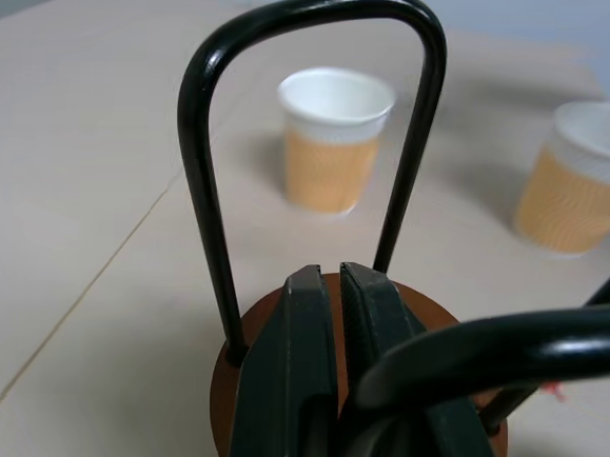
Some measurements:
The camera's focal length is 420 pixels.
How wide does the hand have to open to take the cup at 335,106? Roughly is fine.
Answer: My estimate is 0.06 m.
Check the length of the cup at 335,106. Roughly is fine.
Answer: 0.10 m end to end.
